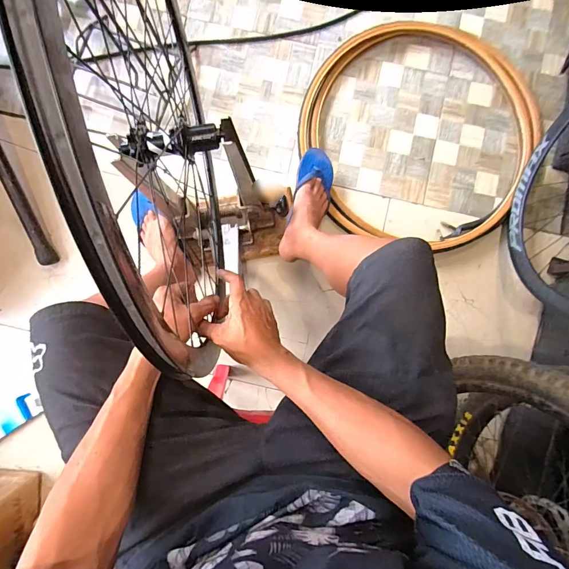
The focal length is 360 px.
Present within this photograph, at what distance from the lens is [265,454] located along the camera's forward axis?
44.8 centimetres

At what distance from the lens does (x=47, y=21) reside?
0.616 feet

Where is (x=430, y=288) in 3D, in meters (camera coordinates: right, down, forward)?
(0.207, 0.005, 0.503)

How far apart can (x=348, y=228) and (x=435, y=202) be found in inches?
10.51

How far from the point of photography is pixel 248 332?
471mm

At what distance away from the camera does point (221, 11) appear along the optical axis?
1.04m

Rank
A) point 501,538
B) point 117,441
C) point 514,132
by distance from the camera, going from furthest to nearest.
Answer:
point 514,132
point 117,441
point 501,538

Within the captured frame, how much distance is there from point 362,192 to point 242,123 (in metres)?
0.40

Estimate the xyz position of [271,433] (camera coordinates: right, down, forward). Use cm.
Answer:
(-1.8, 19.4, 46.4)

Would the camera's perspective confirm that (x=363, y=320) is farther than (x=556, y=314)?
No

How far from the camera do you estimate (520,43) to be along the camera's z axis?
106.4 centimetres

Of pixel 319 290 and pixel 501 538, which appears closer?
pixel 501 538

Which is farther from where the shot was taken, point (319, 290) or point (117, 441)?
point (319, 290)

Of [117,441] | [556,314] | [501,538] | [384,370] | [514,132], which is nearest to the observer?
[501,538]

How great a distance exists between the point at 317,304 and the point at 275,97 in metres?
0.62

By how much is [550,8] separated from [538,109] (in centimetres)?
30.9

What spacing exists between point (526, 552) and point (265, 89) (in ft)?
3.67

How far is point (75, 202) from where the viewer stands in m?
0.22

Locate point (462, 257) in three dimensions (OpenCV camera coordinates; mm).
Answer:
(507, -76, 1010)

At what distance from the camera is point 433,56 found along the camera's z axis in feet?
3.44

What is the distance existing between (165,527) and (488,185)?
43.93 inches

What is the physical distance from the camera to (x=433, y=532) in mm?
300

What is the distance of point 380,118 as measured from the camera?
1041 mm
